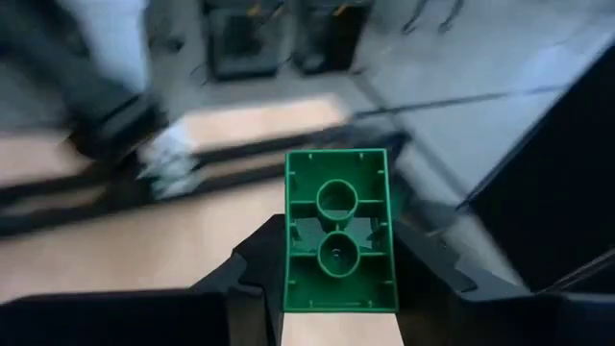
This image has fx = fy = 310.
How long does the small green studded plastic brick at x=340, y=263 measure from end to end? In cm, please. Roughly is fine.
close to 5 centimetres
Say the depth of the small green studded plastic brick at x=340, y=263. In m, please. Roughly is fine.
Its depth is about 0.09 metres.
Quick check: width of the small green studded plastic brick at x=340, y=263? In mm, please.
Best guess: 31 millimetres.
